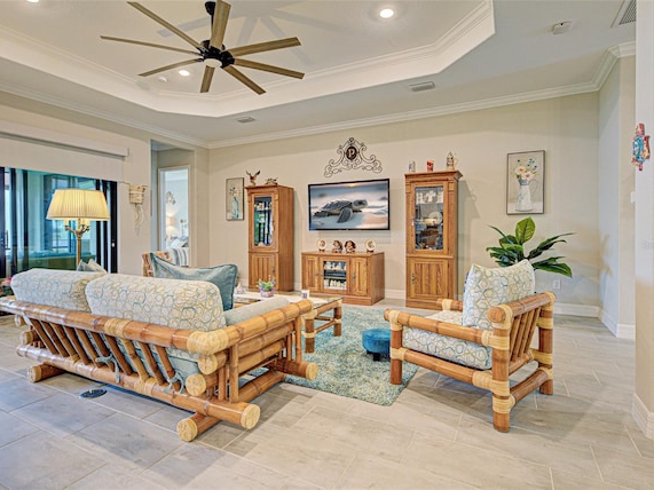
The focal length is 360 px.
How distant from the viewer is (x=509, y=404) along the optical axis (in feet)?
6.52

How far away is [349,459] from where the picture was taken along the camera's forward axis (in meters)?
1.72

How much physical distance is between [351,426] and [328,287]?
3647 millimetres

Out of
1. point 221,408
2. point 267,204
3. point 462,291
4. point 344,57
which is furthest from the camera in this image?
point 267,204

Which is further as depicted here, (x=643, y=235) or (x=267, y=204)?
(x=267, y=204)

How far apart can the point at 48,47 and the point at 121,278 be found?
3.70m

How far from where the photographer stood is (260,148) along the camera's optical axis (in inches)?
268

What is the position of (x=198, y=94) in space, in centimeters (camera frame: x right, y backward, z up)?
(-196, -539, 230)

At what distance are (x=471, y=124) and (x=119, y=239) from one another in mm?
5639

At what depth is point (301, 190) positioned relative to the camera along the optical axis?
6.42m

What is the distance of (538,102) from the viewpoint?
190 inches

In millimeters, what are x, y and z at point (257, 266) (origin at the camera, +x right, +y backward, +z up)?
(-1252, -6335, -377)

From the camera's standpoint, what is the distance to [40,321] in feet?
7.79

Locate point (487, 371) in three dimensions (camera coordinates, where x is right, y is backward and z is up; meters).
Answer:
(0.93, -2.12, -0.74)

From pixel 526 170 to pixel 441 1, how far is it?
103 inches

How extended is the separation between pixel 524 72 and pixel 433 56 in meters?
1.08

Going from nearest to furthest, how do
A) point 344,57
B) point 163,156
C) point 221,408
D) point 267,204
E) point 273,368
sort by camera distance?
point 221,408 → point 273,368 → point 344,57 → point 267,204 → point 163,156

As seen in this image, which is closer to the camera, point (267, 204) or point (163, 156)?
point (267, 204)

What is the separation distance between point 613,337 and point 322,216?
4.11 meters

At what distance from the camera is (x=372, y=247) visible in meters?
5.71

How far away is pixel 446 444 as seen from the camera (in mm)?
1860

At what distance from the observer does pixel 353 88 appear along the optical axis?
4.56 metres

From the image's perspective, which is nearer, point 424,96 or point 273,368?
point 273,368
